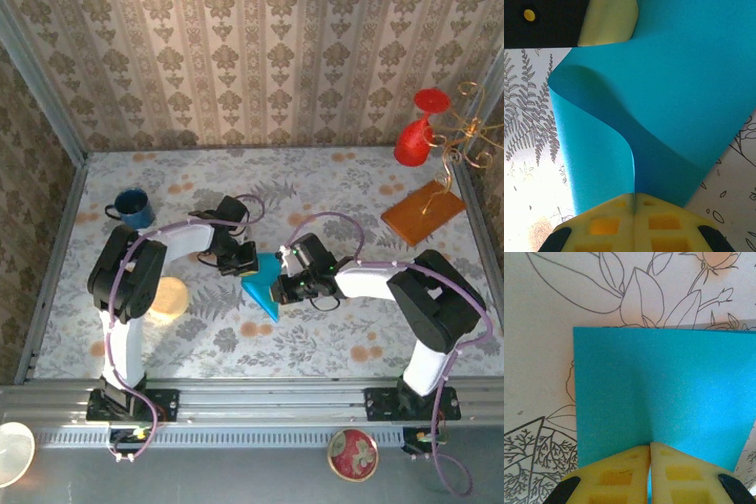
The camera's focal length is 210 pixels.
I'm checking: the spot at pixel x=569, y=401 further than 2.7 centimetres from the camera?
1) Yes
2) No
1
I'm checking: the spot at pixel x=661, y=474 further than 9 centimetres from the camera?
1) No
2) Yes
1
I'm checking: the floral counter seen at x=527, y=330 further than 8 centimetres from the camera?
1) No
2) Yes
1
I'm checking: the spot at pixel x=754, y=355 further than 7 centimetres from the camera?
1) Yes
2) No
1
I'm checking: the spot at pixel x=701, y=321 further than 5 centimetres from the camera?
1) Yes
2) No
1
